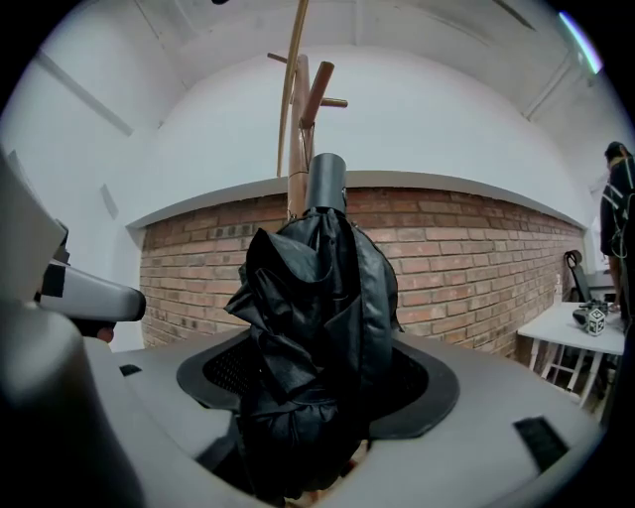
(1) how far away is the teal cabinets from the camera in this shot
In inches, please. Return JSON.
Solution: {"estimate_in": null}
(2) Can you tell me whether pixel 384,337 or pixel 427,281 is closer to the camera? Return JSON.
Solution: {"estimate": "pixel 384,337"}
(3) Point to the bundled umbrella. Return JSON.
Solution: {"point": [313, 298]}
